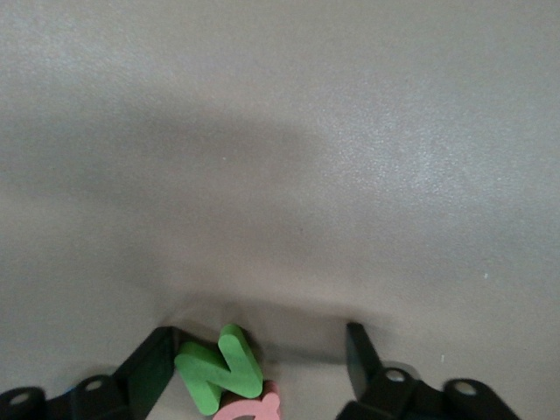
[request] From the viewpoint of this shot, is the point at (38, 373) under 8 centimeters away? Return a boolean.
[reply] false
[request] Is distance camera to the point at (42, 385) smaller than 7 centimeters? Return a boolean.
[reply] false
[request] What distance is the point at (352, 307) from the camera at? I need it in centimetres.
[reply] 14.6 centimeters
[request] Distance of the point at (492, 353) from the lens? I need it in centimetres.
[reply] 15.2 centimeters
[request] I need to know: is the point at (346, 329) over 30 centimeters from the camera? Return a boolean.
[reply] false
